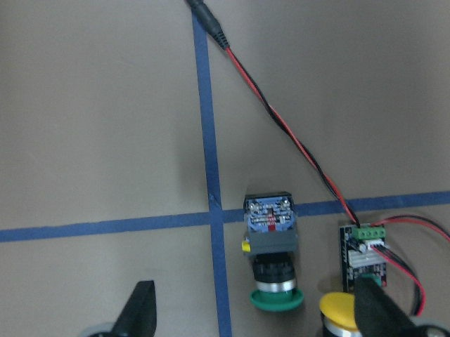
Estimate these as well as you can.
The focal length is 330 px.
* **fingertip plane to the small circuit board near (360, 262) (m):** 0.080
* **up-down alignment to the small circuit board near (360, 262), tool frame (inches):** down: 0.8
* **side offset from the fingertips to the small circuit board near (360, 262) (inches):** right: 3.4
